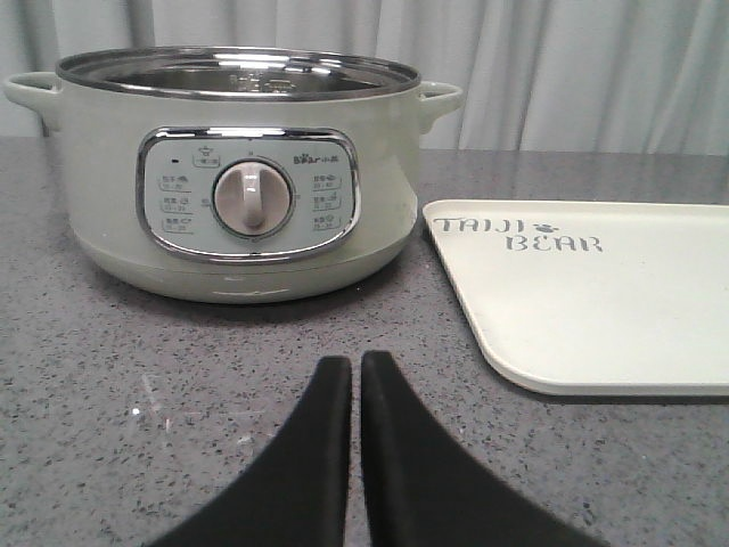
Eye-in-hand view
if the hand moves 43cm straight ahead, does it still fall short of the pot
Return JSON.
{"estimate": false}
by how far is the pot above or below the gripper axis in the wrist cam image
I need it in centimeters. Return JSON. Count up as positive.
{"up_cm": 0.1}
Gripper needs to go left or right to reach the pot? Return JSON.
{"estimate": "left"}
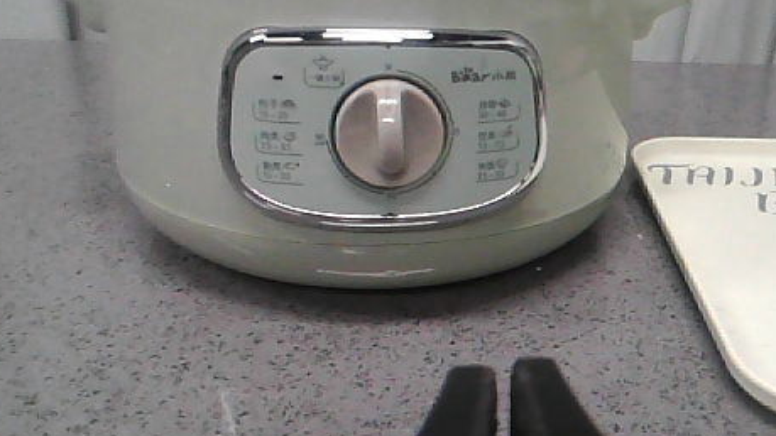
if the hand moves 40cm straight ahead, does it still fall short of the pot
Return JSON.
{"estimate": false}
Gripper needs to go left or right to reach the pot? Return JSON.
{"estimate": "left"}
